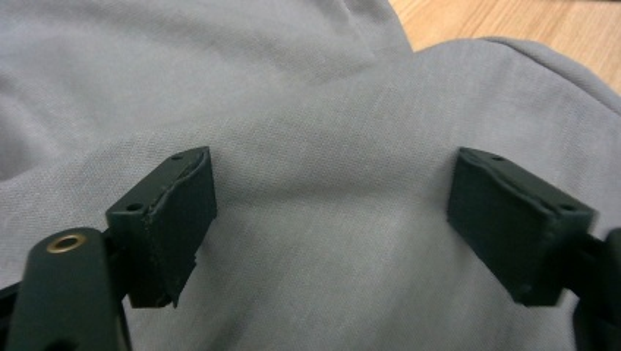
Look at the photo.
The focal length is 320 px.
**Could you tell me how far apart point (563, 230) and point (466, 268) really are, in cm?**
4.0cm

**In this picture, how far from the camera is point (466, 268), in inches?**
4.1in

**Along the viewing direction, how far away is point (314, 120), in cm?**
10.8cm

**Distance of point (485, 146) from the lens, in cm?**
11.2cm

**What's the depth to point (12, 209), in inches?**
4.0in

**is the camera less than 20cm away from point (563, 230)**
yes

